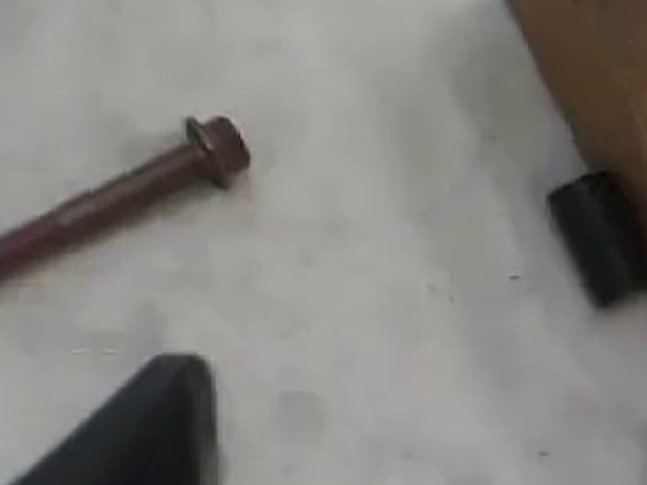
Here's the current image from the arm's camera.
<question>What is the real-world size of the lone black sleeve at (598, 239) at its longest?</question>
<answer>1.3 in</answer>
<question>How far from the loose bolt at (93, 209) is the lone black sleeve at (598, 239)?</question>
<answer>4.9 in</answer>
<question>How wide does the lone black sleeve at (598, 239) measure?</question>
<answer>0.8 in</answer>
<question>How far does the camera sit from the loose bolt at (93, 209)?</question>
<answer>9.9 in</answer>
